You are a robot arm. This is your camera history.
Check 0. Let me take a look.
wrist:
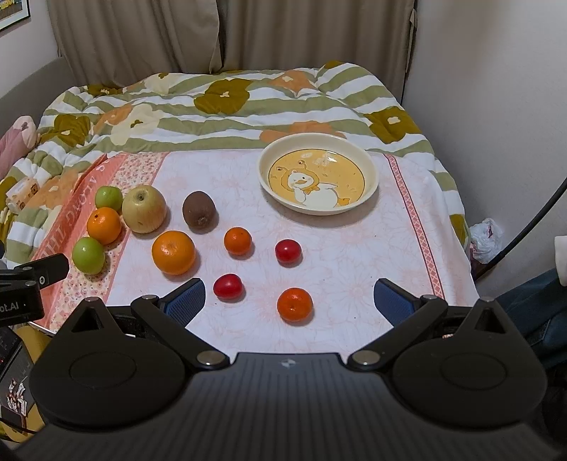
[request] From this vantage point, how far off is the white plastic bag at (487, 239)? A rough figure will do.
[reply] 67 cm
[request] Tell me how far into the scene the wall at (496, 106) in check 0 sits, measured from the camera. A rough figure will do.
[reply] 62 cm
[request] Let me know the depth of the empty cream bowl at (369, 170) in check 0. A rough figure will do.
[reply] 43 cm
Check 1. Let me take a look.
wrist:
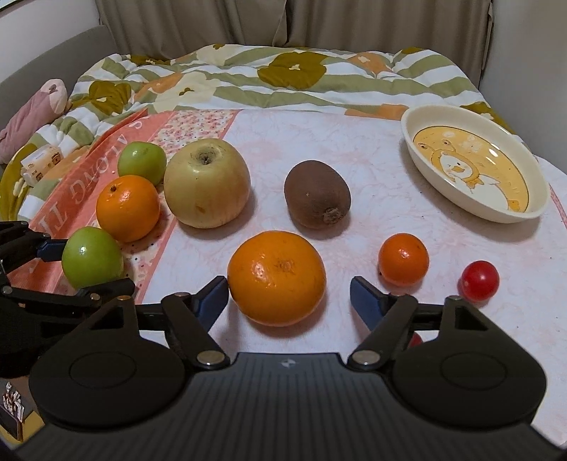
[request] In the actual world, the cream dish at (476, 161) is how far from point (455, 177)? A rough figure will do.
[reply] 6 cm
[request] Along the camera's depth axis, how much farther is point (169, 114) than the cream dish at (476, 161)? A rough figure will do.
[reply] 11 cm
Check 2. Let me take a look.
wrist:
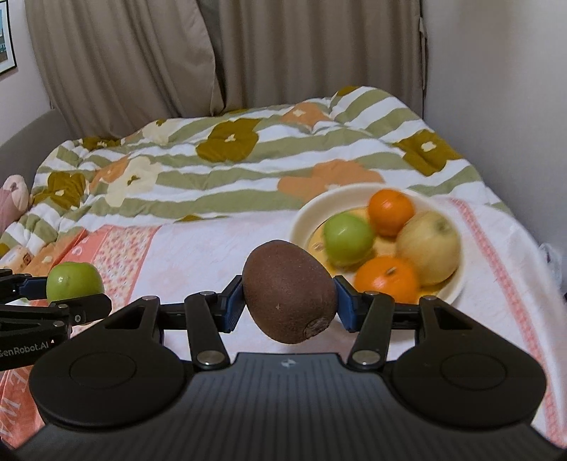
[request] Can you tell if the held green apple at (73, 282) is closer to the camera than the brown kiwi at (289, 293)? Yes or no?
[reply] no
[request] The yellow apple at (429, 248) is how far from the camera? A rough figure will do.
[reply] 21 cm
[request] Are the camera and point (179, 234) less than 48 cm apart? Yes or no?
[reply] yes
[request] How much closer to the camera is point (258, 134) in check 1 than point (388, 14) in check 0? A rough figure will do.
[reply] 71 cm
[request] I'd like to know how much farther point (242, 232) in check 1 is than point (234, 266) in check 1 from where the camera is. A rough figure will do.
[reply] 6 cm
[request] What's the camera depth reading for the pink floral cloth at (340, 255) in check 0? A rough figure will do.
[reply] 35 cm
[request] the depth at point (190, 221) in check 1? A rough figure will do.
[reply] 19 cm
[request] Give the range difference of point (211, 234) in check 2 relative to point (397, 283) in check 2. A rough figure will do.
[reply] 15 cm
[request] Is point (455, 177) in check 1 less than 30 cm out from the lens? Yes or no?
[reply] yes
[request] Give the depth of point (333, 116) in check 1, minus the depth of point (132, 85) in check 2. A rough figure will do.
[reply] -75 cm
